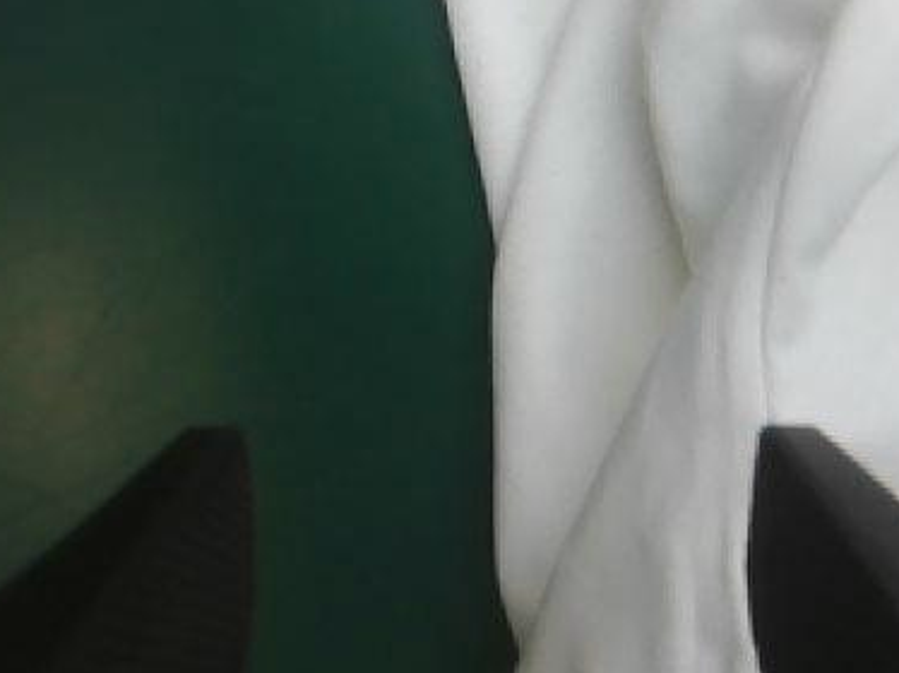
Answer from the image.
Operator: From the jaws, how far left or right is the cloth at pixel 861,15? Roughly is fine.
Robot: Right 6 centimeters
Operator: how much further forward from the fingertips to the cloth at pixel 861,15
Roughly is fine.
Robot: About 9 centimeters
